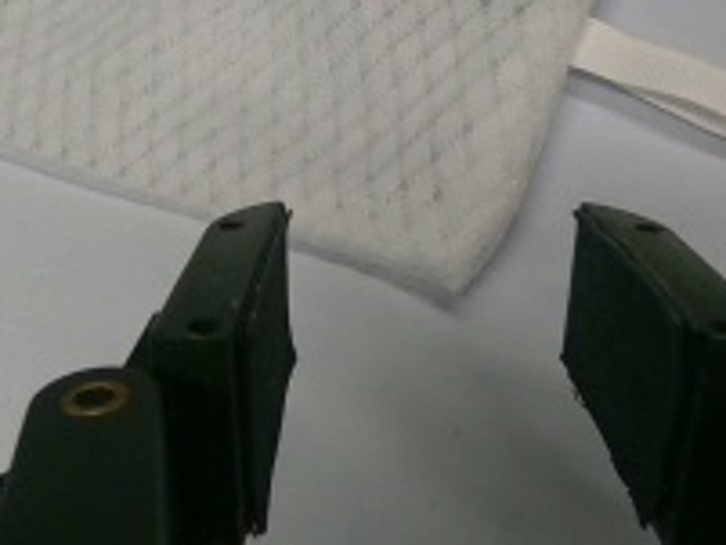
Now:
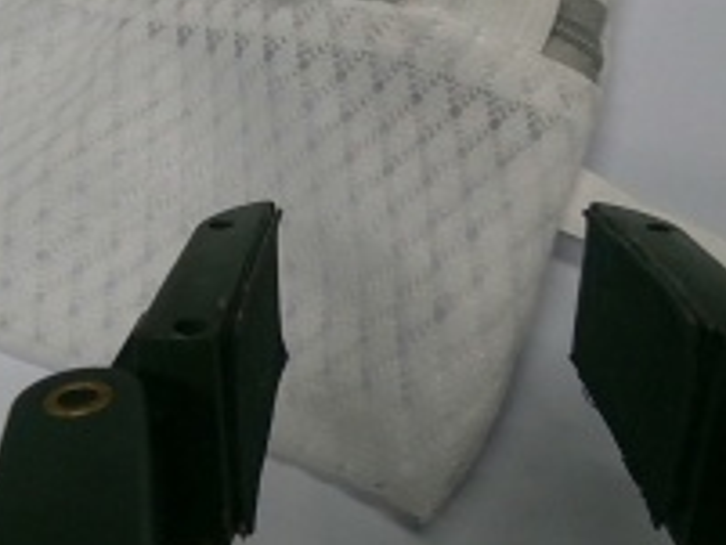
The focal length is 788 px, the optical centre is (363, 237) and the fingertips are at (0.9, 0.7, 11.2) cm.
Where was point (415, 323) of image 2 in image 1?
[445, 138]
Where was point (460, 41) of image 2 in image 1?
out of view
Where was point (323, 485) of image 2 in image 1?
[364, 277]
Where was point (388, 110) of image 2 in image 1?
out of view
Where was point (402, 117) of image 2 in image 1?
out of view
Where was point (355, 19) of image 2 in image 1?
out of view
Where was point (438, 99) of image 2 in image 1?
out of view
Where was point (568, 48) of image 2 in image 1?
out of view
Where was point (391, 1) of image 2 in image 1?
out of view
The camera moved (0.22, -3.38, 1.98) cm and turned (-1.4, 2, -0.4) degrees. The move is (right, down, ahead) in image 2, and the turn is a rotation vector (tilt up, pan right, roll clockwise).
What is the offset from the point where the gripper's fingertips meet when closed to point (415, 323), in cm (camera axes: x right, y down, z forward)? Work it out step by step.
Same point in image 1: (445, 138)
Lens distortion: small
Corrected for the turn = (445, 138) rotated by (1.4, -2, 0.4) degrees = (418, 119)
Disparity in y = 119 - 323 = -204 px
Pixels from centre = 119 - 237 = -118 px
Depth = (focal length * move down - pixels from centre * move ahead) / disparity = (788 * (-3.38) - (-118) * 1.98) / (-204) = (-2663.44 - (-233.64)) / (-204) = -2429.8 / (-204) = 11.9 cm
Right of the camera = (x - centre x) * depth / focal length = (415 - 363) * 11.9 / 788 = 0.8 cm
Down from the camera = (y - centre y) * depth / focal length = (323 - 237) * 11.9 / 788 = 1.3 cm
From the fingertips = (right, down, depth) - fingertips = (0.8, 1.3, 11.9) - (0.9, 0.7, 11.2) = (-0.1, 0.6, 0.7) cm
Between the fingers? yes
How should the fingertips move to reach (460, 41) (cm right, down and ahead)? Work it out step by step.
Same point in image 1: out of view, so can't triangulate
Depth by eye ~ 13.6 cm
Right of the camera = (x - centre x) * depth / focal length = (460 - 363) * 13.6 / 788 = 1.7 cm
Down from the camera = (y - centre y) * depth / focal length = (41 - 237) * 13.6 / 788 = -3.4 cm
From the fingertips = (right, down, depth) - fingertips = (1.7, -3.4, 13.6) - (0.9, 0.7, 11.2) = (0.8, -4.1, 2.4) cm
Between the fingers? no
